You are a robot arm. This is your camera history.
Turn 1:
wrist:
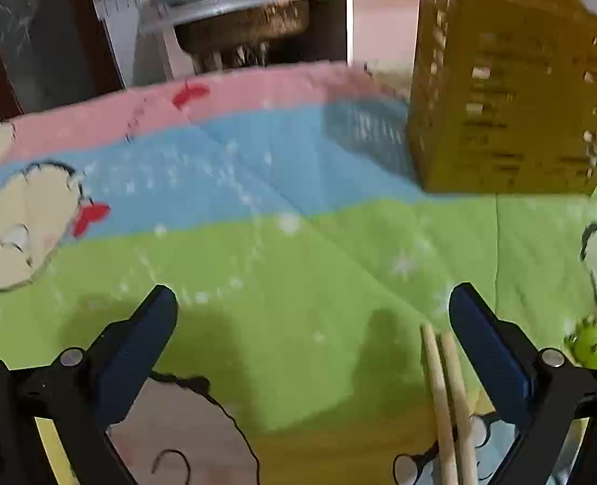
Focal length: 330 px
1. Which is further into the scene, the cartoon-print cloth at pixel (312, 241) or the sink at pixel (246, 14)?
The sink is deeper.
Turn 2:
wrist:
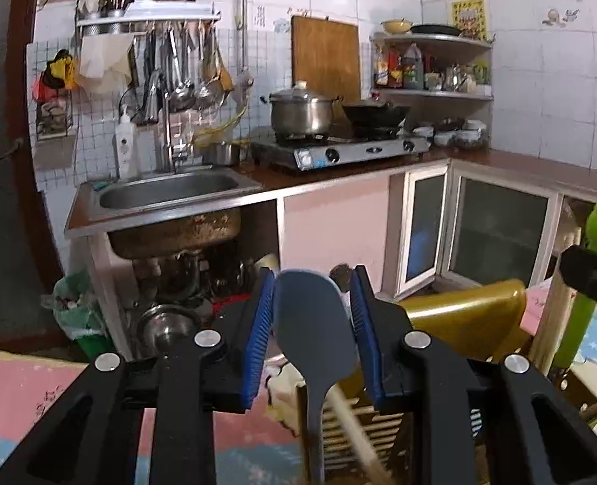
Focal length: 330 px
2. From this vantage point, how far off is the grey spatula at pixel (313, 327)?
Looks like 11.1 cm.
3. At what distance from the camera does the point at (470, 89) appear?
155.7 cm.
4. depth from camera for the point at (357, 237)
About 133.4 cm.
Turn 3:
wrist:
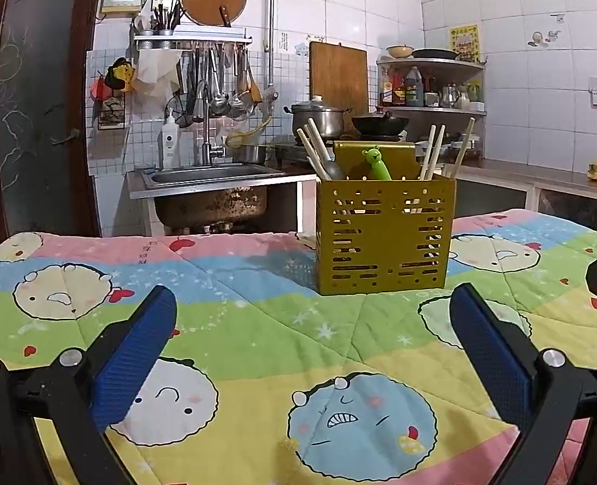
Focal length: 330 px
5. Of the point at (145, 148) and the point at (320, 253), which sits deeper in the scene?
The point at (145, 148), I'd say.
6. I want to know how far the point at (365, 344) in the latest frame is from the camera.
I'd say 27.9 cm.
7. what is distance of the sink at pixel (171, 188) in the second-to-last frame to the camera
The depth is 108.7 cm.
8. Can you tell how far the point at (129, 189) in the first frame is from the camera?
It's 21.8 cm away.
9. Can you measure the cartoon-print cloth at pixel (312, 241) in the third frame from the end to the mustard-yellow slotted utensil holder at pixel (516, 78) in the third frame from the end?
The distance is about 14.4 cm.
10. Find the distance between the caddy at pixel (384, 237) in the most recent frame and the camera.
It's roughly 35.5 cm from the lens.
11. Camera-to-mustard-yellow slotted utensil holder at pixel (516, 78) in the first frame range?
13.2 cm from the camera.
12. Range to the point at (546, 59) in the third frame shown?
About 138.0 cm from the camera.
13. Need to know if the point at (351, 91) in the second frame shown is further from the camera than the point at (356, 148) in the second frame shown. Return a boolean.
True
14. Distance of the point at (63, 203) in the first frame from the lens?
Close to 21.6 cm.
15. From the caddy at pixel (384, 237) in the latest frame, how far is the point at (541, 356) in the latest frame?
I'd say 29.5 cm.
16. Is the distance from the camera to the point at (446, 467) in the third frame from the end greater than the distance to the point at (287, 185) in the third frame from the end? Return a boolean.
False
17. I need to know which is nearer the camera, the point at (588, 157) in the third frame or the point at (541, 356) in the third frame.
The point at (541, 356) in the third frame is closer to the camera.
